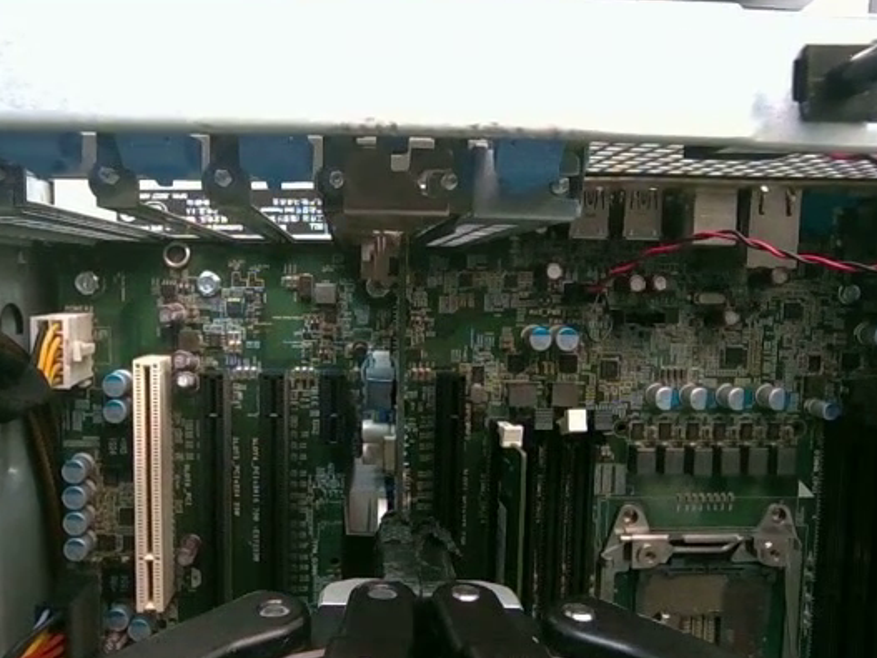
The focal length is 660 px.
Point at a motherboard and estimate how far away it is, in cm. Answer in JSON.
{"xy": [599, 430], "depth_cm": 21.7}
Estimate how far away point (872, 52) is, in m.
0.075
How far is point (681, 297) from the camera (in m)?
0.233
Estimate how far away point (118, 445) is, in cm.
22.7
